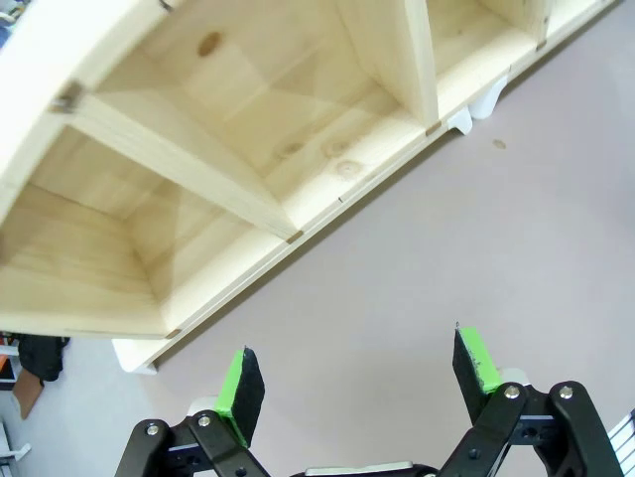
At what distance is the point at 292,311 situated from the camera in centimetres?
42.7

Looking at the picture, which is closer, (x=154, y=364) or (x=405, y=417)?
(x=405, y=417)

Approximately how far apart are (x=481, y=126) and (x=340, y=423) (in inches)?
15.34

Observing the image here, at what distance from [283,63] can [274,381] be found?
1.269 ft

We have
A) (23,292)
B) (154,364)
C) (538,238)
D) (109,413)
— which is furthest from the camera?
(109,413)

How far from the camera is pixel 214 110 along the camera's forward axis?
40.3 centimetres

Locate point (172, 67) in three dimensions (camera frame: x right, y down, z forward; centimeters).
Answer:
(-15.0, -18.3, 32.1)

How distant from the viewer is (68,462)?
1.67 metres

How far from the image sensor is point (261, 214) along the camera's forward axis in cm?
30.7

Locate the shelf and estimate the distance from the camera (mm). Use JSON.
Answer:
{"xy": [248, 98], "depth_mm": 417}

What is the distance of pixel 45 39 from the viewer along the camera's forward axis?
0.14 m

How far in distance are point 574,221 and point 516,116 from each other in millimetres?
146

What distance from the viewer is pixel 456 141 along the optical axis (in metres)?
0.40

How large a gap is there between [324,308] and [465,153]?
0.812ft

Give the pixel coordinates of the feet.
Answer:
(476, 105)

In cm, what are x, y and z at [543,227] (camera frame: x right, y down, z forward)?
(25.0, -1.8, 34.4)

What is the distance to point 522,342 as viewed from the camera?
328mm

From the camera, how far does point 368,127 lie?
0.36 meters
